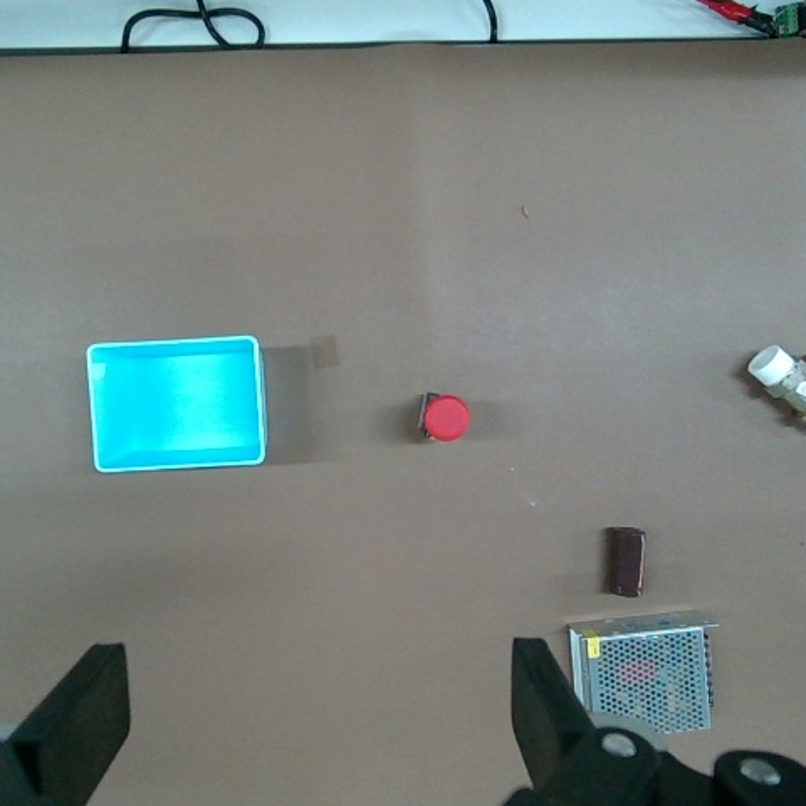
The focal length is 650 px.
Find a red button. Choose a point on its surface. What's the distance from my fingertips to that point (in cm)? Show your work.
Where the fingertips would meet: at (323, 656), depth ≈ 16.4 cm
Red button: at (447, 418), depth ≈ 54.2 cm
Forward = object depth − fingertip depth = 54.2 − 16.4 = 37.8 cm
Right of the fingertips ≈ 7.9 cm
Down from the fingertips ≈ -5.5 cm
Straight-line distance = √(forward² + right² + down²) = √(37.8² + 7.9² + (-5.5)²) = 39.0 cm
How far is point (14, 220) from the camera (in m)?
0.605
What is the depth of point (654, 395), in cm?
62.1
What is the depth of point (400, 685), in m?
0.629
